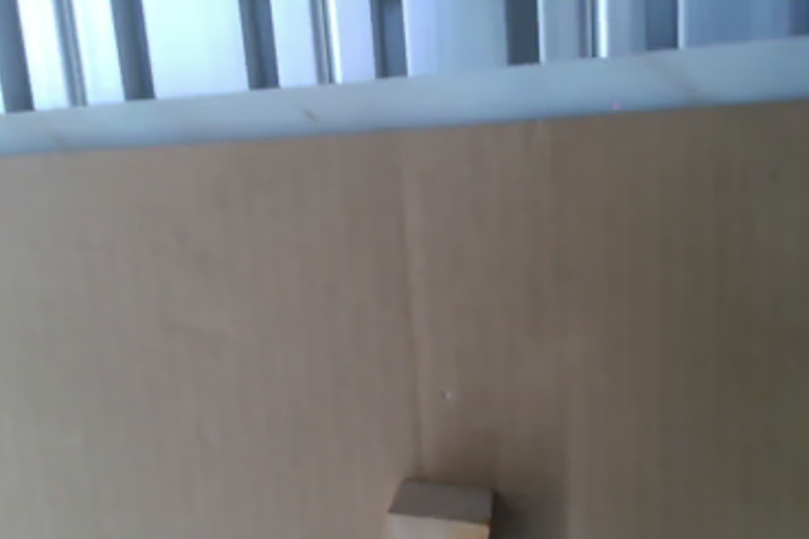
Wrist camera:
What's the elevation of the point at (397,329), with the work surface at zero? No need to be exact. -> 0 inches
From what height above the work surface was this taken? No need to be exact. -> 12 inches
